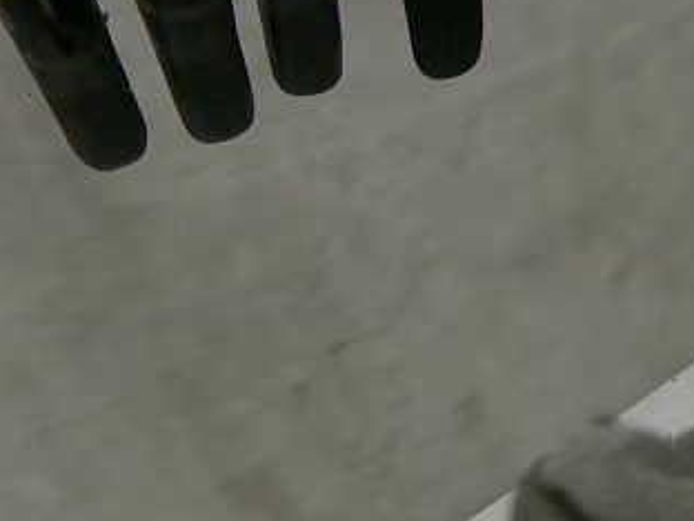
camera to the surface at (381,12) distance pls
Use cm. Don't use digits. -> seventy-five centimetres
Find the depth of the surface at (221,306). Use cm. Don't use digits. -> sixty-five centimetres
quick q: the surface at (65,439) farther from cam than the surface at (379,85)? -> nope
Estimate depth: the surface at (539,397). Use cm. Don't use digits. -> seventy-two centimetres
